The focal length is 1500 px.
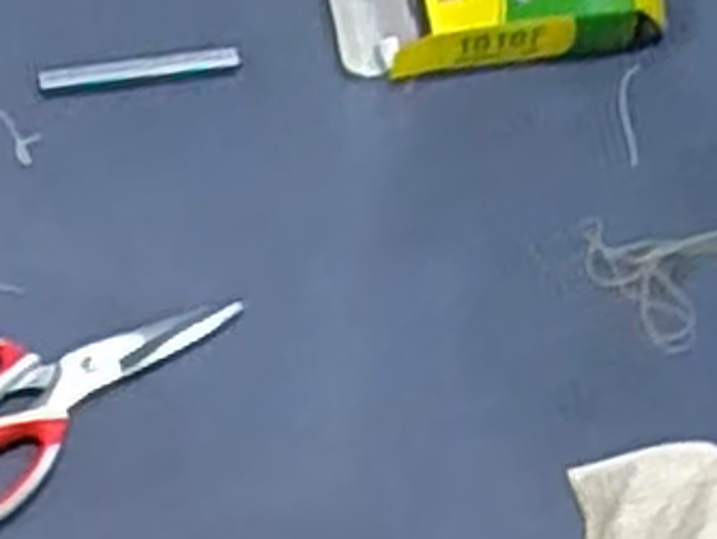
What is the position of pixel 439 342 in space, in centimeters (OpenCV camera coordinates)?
(3.9, 3.5, 72.1)

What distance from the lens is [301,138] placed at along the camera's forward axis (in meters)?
0.78

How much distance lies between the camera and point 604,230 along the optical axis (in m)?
0.76

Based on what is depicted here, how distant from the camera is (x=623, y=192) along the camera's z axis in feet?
2.53

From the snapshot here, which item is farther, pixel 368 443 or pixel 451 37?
pixel 451 37

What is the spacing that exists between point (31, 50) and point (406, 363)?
0.889 feet

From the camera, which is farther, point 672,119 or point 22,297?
point 672,119

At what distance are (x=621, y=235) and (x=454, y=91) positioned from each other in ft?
0.38

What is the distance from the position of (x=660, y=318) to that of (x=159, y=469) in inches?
9.95

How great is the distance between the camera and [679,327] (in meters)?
0.73

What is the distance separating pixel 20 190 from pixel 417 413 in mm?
233

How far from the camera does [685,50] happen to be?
818 mm

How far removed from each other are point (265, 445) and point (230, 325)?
0.07 m

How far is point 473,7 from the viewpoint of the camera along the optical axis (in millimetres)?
782

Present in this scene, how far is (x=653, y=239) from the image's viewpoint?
29.83 inches

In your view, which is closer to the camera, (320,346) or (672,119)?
(320,346)

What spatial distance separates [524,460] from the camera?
2.250ft

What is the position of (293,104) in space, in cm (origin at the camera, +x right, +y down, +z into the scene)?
(-3.4, -8.5, 78.7)

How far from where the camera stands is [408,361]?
71.1cm

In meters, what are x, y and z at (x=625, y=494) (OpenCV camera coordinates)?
(0.076, 0.064, 0.424)

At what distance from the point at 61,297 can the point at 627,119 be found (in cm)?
30.9
